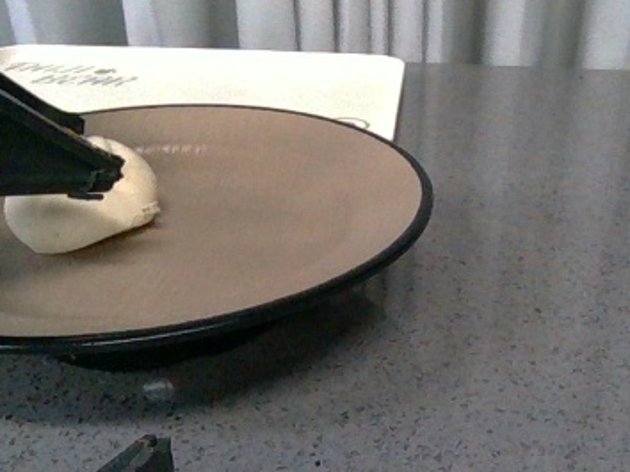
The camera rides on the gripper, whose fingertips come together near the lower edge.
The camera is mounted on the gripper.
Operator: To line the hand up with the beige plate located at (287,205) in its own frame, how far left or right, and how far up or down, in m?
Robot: Left 0.055 m; down 0.056 m
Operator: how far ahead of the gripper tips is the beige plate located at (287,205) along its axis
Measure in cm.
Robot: Approximately 22.6 cm
